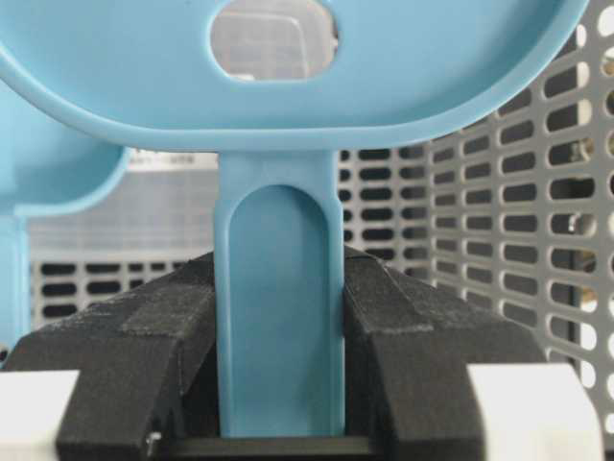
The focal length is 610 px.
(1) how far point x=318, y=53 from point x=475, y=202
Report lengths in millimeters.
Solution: 133 mm
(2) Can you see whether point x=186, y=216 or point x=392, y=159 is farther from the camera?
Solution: Point x=392, y=159
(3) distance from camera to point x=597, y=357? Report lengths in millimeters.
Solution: 248 mm
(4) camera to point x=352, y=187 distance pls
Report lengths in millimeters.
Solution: 421 mm
